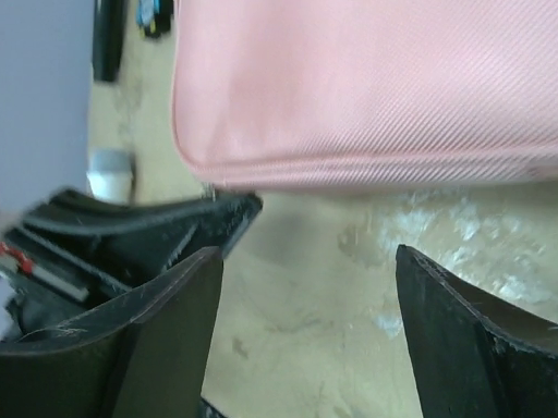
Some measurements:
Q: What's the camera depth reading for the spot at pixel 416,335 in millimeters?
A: 117 mm
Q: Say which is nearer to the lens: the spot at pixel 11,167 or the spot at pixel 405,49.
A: the spot at pixel 405,49
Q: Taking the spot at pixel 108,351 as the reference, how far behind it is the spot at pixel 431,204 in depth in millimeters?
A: 164 mm
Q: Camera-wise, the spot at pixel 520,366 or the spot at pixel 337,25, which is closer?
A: the spot at pixel 520,366
